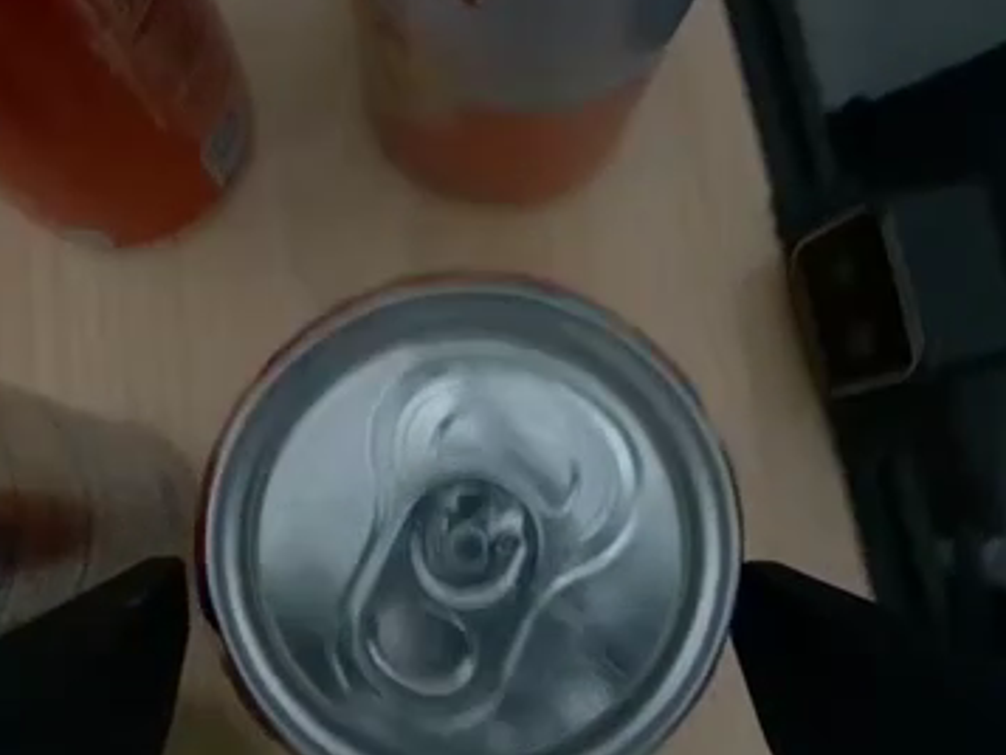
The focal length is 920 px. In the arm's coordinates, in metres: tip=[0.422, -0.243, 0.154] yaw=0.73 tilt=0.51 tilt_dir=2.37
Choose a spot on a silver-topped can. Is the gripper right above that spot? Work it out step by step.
Silver-topped can: at (472, 542)
Where the gripper would land: (471, 606)
Error right in the image ~ 0.000 m
Error up in the image ~ 0.007 m
Image right, in the arm's axes = (cos(yaw), sin(yaw)) = (cos(0.73), sin(0.73)) = (0.745, 0.667)
Image up, in the arm's axes = (-sin(yaw), cos(yaw)) = (-0.667, 0.745)
Move = error right * image right + error up * image up = 0.000 * (0.745, 0.667) + 0.007 * (-0.667, 0.745) = (-0.005, 0.005) m
Goal = tip + move = (0.422, -0.243) + (-0.005, 0.005) = (0.417, -0.238) m
Length of the move = sqrt((-0.005)**2 + 0.005**2) = 0.007 m
Lined up (within 0.02 m)? 0.007 < 0.02, so yes
